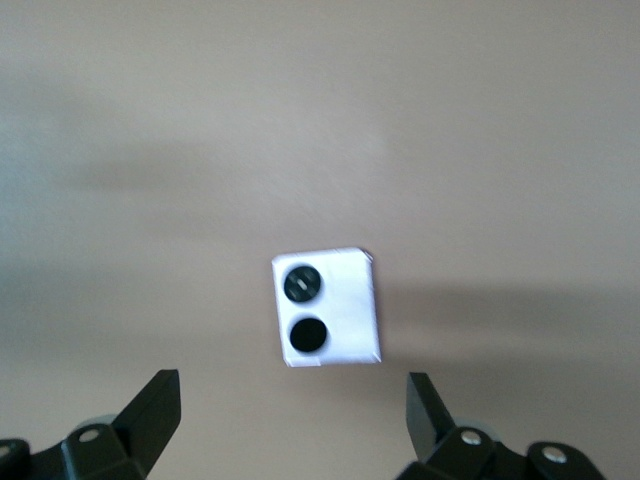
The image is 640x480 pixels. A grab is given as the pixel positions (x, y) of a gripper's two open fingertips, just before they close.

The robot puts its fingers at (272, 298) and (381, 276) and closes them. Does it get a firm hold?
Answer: Yes

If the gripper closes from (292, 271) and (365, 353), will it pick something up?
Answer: No

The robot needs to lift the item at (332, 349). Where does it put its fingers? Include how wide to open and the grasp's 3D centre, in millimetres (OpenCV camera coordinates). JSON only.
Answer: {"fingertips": [[273, 311], [384, 303]], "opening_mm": 90, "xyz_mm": [4, 53, 310]}

